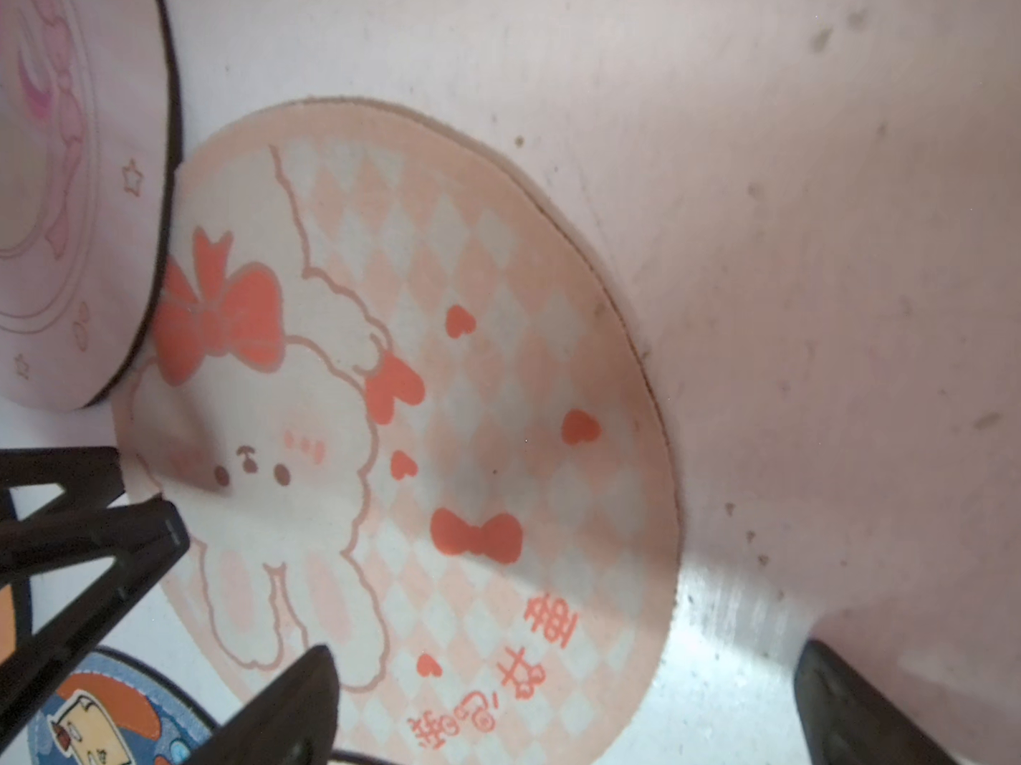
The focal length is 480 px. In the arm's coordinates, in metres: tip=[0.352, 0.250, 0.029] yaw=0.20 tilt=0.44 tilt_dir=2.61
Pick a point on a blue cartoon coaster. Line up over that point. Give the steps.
Blue cartoon coaster: pixel (117, 727)
Spot straight below the gripper: (604, 615)
Error right in the image ≈ -0.208 m
Error up in the image ≈ -0.095 m
Image right, in the arm's axes = (cos(yaw), sin(yaw)) = (cos(0.20), sin(0.20)) = (0.980, 0.199)
Image up, in the arm's axes = (-sin(yaw), cos(yaw)) = (-0.199, 0.980)
Move = error right × image right + error up × image up = -0.208 × (0.980, 0.199) + (-0.095) × (-0.199, 0.980) = (-0.185, -0.134) m
Goal = tip + move = (0.352, 0.250) + (-0.185, -0.134) = (0.167, 0.116) m
Distance to move = √((-0.185)² + (-0.134)²) = 0.228 m
Already lined up (within 0.02 m)? 0.228 ≥ 0.02, so no
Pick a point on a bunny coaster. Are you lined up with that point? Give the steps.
Bunny coaster: pixel (390, 422)
Spot straight below the gripper: (604, 615)
Error right in the image ≈ -0.058 m
Error up in the image ≈ 0.038 m
Image right, in the arm's axes = (cos(yaw), sin(yaw)) = (cos(0.20), sin(0.20)) = (0.980, 0.199)
Image up, in the arm's axes = (-sin(yaw), cos(yaw)) = (-0.199, 0.980)
Move = error right × image right + error up × image up = -0.058 × (0.980, 0.199) + 0.038 × (-0.199, 0.980) = (-0.064, 0.026) m
Goal = tip + move = (0.352, 0.250) + (-0.064, 0.026) = (0.288, 0.276) m
Distance to move = √((-0.064)² + 0.026²) = 0.069 m
Lined up (within 0.02 m)? 0.069 ≥ 0.02, so no
